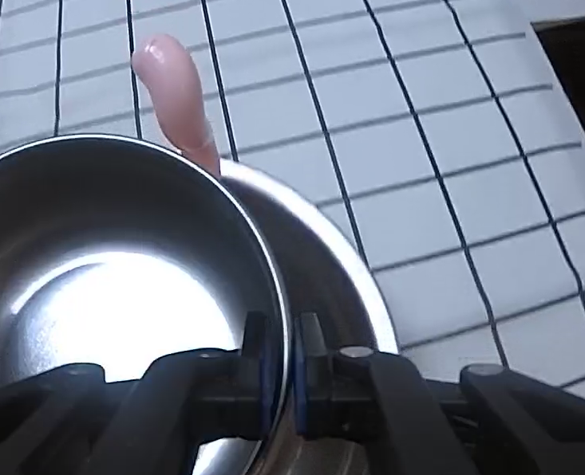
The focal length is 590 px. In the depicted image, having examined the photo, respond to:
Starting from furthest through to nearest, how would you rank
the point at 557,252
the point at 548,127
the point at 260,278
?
1. the point at 548,127
2. the point at 557,252
3. the point at 260,278

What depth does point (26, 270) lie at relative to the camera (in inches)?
6.74

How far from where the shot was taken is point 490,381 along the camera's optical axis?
90 mm

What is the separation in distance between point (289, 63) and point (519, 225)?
14.8 centimetres

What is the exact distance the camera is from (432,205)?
274mm

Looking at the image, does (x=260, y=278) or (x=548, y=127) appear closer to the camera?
(x=260, y=278)

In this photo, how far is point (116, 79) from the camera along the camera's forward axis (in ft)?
1.038

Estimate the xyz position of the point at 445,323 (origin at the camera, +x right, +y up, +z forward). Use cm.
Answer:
(6.7, -3.8, 25.2)

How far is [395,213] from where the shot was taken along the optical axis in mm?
274

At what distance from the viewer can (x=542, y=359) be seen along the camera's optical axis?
24.1 cm

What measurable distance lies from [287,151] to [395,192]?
57mm

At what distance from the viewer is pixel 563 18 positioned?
68.0 cm

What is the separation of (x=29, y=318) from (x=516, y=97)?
25.7cm

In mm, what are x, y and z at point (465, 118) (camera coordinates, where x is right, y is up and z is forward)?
(89, 60, 292)

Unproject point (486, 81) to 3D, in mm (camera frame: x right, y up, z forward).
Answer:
(105, 83, 301)

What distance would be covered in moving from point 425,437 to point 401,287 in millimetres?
191

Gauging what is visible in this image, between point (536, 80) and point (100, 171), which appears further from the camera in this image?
point (536, 80)

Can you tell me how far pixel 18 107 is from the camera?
0.313m

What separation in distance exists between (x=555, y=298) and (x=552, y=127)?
0.094 meters

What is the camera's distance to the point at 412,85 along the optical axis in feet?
0.989

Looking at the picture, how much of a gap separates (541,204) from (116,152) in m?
0.204

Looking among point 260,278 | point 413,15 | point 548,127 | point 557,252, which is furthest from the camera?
point 413,15

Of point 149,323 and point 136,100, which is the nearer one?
point 149,323
